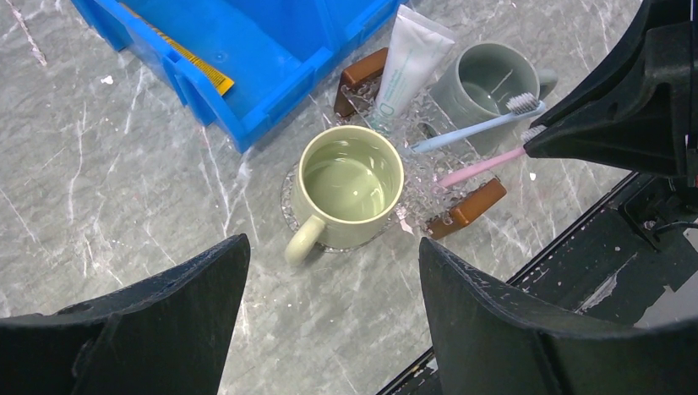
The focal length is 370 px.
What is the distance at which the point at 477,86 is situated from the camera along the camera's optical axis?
1.488 feet

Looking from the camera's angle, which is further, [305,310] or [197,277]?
[305,310]

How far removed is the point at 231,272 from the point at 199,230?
0.874ft

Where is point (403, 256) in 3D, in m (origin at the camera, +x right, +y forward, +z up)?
(0.058, 0.392, -0.064)

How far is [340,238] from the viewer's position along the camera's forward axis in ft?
1.109

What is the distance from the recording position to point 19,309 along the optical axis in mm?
324

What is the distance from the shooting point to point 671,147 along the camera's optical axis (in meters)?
0.180

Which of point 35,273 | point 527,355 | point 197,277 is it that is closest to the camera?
point 527,355

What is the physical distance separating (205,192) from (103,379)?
0.338 m

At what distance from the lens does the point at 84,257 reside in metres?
0.344

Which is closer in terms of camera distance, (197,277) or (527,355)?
(527,355)

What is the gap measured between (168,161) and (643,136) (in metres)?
0.395

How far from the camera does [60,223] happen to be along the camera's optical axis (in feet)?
1.148

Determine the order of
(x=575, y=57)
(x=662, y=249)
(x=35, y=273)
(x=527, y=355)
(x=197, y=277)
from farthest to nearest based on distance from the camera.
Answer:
(x=575, y=57)
(x=662, y=249)
(x=35, y=273)
(x=197, y=277)
(x=527, y=355)

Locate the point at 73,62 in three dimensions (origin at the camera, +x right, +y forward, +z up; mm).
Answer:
(-306, 400, 150)

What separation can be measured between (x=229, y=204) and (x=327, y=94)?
0.173 metres

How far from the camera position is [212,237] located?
36.8 centimetres

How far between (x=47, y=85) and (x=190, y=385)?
1.446ft

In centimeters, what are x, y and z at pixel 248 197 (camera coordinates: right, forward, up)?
(-10.7, 38.5, 0.0)

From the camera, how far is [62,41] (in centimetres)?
40.5

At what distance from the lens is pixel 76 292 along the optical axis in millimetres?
335

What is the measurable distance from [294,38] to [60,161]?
277 millimetres

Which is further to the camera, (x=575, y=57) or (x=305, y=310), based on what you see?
(x=575, y=57)
